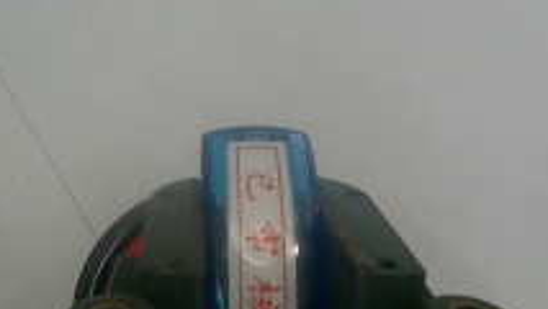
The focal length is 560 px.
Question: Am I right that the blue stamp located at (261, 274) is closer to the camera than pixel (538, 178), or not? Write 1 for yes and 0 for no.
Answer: 1

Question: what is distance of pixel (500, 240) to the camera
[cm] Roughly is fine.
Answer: Approximately 17 centimetres.

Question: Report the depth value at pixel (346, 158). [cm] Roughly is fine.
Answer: I'd say 17 centimetres.

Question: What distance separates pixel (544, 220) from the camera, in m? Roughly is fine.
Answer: 0.17 metres or so.

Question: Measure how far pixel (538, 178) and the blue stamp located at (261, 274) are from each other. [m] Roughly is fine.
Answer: They're about 0.12 metres apart.

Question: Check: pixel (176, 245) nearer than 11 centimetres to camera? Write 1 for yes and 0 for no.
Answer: 1

